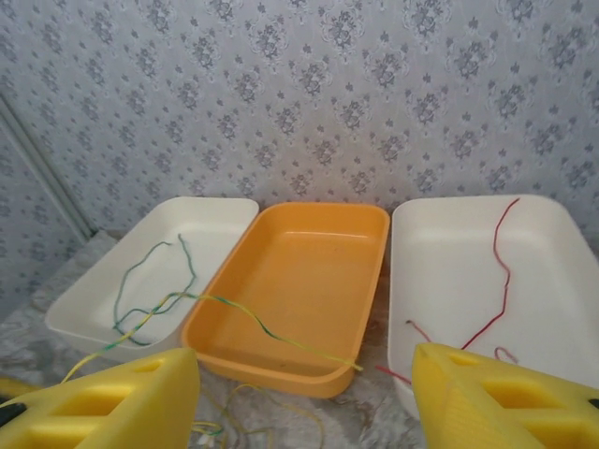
1. I'd like the distance from the camera to pixel x=547, y=63. Use cm. Answer in JSON.
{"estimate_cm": 48.9}
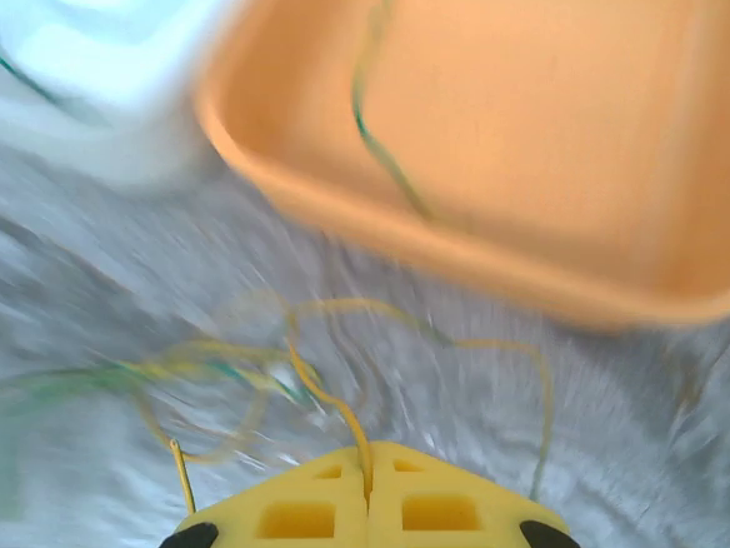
2. I'd like the distance from the camera to pixel x=589, y=115. Use cm. Answer in JSON.
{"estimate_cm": 28.3}
